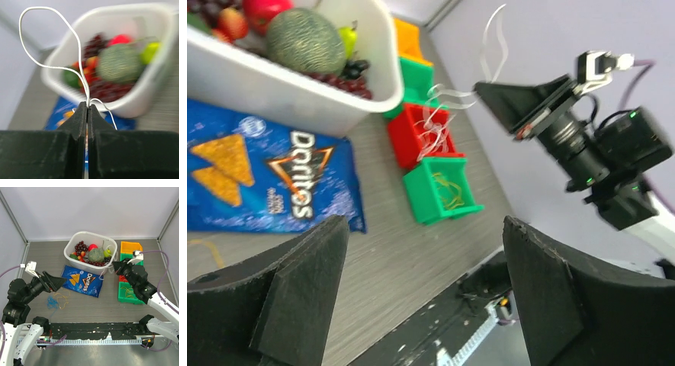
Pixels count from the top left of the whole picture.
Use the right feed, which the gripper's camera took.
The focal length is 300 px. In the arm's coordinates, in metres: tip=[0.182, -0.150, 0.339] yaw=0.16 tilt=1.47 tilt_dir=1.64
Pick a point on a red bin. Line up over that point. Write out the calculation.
Red bin: pixel (416, 149)
Spot straight below the gripper: (246, 309)
Offset right in the image ≈ 0.195 m
Offset up in the image ≈ 0.300 m
Image right, in the arm's axes = (cos(yaw), sin(yaw)) = (cos(0.16), sin(0.16)) = (0.987, 0.159)
Image up, in the arm's axes = (-sin(yaw), cos(yaw)) = (-0.159, 0.987)
Move = offset right * image right + offset up * image up = 0.195 * (0.987, 0.159) + 0.300 * (-0.159, 0.987) = (0.145, 0.327) m
New position = tip + move = (0.182, -0.150) + (0.145, 0.327) = (0.327, 0.177) m
Distance to move = sqrt(0.145^2 + 0.327^2) = 0.358 m
Already lined up (within 0.02 m)? 0.358 >= 0.02, so no
